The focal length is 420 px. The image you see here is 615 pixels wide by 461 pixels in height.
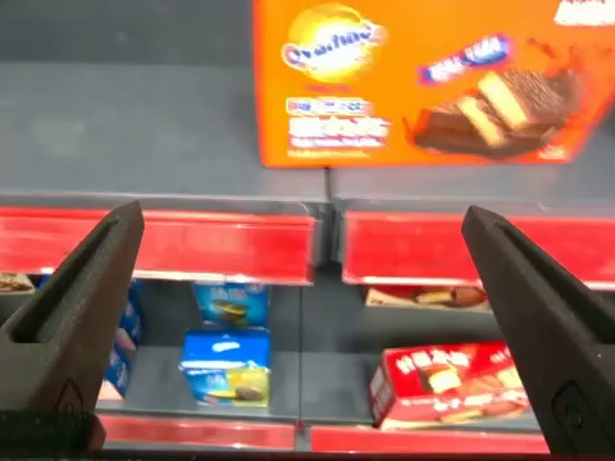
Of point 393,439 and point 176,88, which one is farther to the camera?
point 393,439

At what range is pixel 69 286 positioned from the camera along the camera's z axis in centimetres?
8.6

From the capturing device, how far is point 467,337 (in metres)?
0.619

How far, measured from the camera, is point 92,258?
3.65 inches

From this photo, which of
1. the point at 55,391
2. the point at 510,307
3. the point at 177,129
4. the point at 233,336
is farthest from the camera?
the point at 233,336

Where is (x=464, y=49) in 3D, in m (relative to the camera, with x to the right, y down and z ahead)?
(0.070, -0.081, 0.191)

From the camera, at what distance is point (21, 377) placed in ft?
0.213

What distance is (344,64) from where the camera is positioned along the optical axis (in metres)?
0.194

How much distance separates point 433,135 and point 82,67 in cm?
24.9

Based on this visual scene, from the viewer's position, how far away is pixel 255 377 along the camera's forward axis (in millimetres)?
469

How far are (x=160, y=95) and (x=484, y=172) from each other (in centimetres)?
20.9

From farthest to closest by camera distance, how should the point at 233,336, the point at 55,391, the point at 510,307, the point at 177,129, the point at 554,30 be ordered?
the point at 233,336 > the point at 177,129 > the point at 554,30 > the point at 510,307 > the point at 55,391

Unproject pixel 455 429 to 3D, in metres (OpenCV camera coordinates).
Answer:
(0.184, 0.251, 0.539)

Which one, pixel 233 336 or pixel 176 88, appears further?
pixel 233 336

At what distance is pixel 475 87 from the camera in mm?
207

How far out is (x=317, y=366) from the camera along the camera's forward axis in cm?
58.3

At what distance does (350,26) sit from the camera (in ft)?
0.592

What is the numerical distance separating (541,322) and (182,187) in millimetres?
186

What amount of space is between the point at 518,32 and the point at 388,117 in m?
0.065

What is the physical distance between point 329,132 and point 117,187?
12.1 centimetres

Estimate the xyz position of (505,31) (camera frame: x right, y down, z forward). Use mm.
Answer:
(85, -86, 186)

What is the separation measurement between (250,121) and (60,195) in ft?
0.392

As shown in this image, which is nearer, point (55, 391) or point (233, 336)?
point (55, 391)
